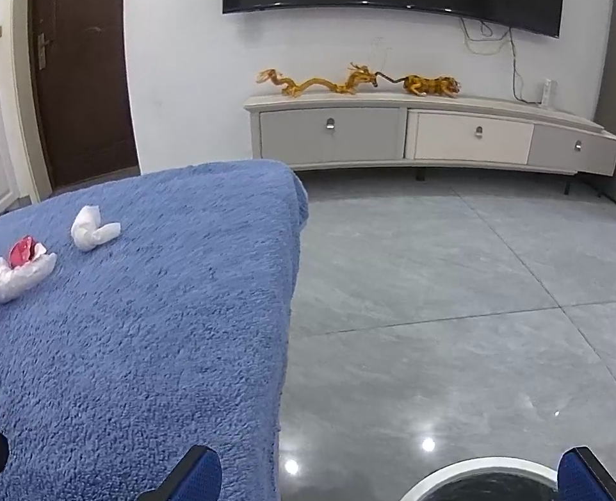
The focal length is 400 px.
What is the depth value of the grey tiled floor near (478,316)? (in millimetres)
907
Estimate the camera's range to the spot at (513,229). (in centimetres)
132.6
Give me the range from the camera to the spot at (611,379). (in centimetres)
67.4
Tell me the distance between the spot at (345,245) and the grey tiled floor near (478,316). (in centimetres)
48.6
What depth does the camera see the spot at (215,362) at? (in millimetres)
207
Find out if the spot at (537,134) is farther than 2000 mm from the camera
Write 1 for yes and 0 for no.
0
